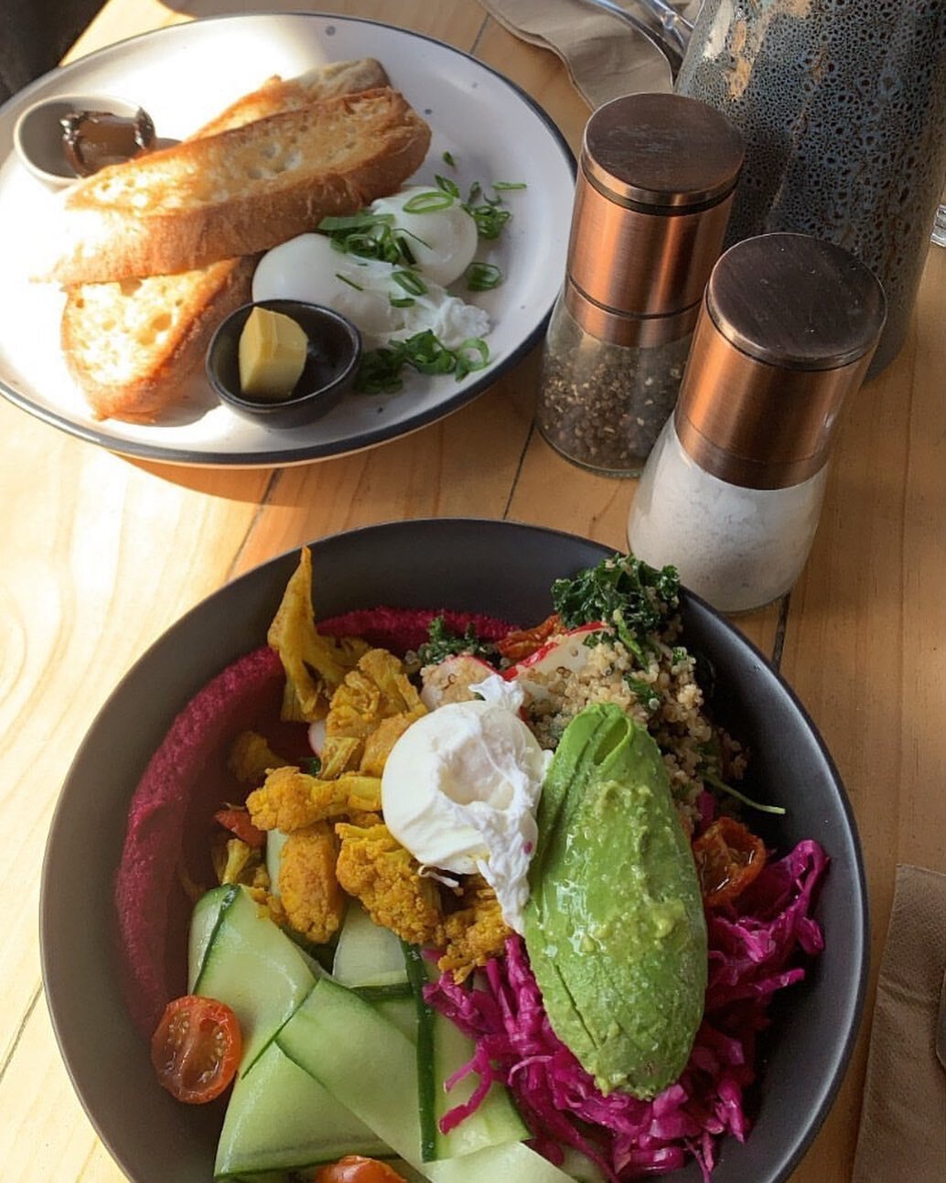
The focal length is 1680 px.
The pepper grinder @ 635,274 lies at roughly 51.0 centimetres from the camera.
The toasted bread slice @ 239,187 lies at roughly 64.5 centimetres from the camera.
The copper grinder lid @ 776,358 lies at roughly 45.1 centimetres from the camera.
